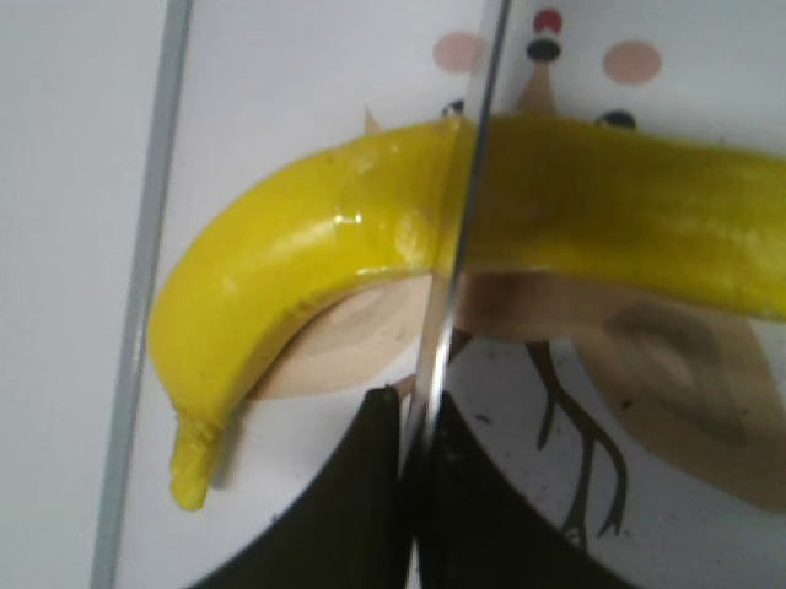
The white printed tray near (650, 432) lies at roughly 14cm from the camera.
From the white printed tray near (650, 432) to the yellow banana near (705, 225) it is 5cm.
